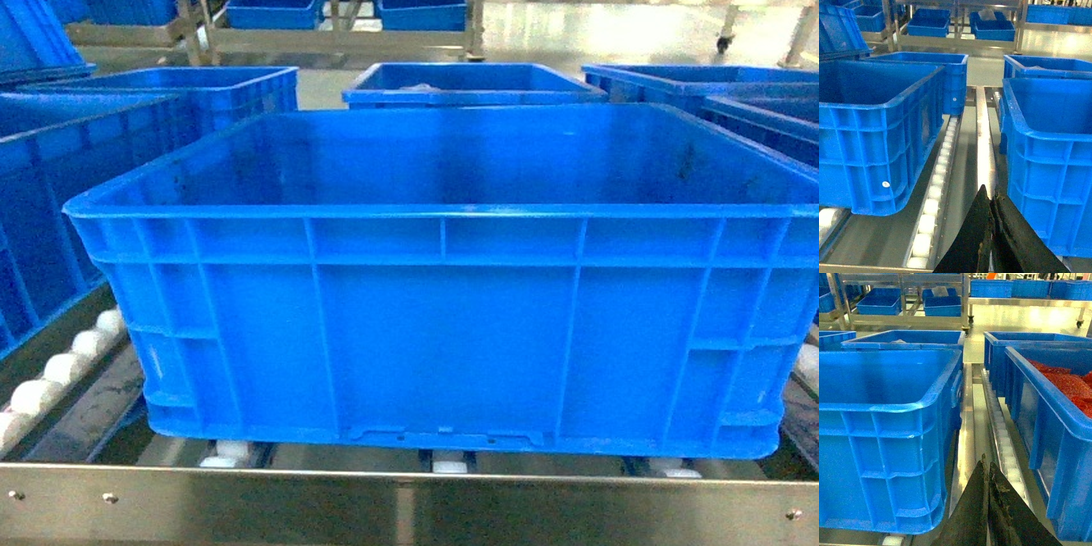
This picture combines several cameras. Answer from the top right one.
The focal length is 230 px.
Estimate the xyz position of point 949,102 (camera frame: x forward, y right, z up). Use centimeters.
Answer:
(73.9, -1.9, 10.8)

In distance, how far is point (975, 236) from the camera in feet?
0.229

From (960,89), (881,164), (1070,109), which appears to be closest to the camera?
(881,164)

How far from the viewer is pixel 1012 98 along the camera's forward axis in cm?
34.5

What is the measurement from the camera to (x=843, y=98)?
2.355ft

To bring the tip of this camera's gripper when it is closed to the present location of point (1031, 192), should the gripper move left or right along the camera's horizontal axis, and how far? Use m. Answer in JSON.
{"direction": "right", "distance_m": 0.066}

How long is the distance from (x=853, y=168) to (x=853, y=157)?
1.7 centimetres

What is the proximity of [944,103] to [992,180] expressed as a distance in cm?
37.3

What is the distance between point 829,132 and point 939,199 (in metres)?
0.197

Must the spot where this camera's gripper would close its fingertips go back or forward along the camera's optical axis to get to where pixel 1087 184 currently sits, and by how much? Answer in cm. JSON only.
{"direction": "forward", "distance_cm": 12.5}

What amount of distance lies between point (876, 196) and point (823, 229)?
8.8 centimetres

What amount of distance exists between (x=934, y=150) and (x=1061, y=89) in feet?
1.108

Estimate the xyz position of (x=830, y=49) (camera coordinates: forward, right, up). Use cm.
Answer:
(82.1, -42.3, 29.8)

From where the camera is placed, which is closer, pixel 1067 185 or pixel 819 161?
pixel 1067 185

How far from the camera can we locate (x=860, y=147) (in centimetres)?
27.9

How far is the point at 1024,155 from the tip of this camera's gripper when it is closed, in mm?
140

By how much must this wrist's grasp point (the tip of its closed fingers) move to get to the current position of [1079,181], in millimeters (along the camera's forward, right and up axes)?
(129, 111, -22)

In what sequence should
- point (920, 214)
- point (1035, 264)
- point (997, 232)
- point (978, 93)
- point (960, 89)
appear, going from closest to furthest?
point (1035, 264) → point (997, 232) → point (920, 214) → point (960, 89) → point (978, 93)

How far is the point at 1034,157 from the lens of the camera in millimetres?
225

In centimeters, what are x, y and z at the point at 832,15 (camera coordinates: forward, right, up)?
(85.7, -43.4, 43.0)

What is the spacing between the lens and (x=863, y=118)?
26.7 centimetres

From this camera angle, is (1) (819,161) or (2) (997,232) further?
(1) (819,161)

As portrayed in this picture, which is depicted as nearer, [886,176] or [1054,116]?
[886,176]

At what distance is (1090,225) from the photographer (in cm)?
25.0

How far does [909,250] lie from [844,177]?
0.418 ft

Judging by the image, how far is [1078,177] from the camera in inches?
8.88

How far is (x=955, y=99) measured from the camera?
73.6 cm
